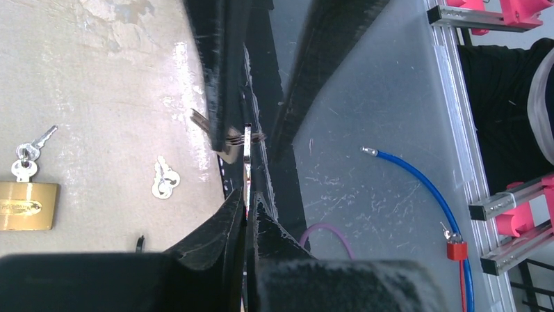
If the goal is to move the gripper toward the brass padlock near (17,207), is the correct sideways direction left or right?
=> left
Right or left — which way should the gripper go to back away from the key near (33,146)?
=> right
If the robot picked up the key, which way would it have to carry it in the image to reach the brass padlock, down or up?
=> down
